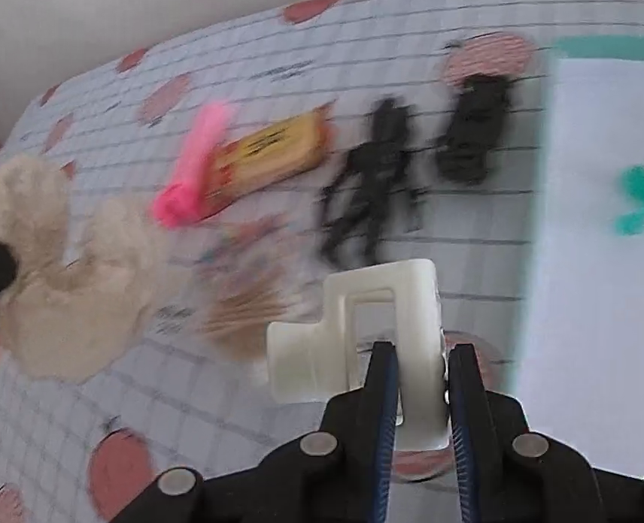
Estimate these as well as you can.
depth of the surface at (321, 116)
28.2 cm

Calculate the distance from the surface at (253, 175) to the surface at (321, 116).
5.7 cm

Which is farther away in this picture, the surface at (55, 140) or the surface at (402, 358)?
the surface at (55, 140)

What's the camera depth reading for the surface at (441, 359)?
11.7 cm

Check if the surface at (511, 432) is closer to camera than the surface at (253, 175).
yes

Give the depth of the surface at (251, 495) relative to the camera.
7.2 cm

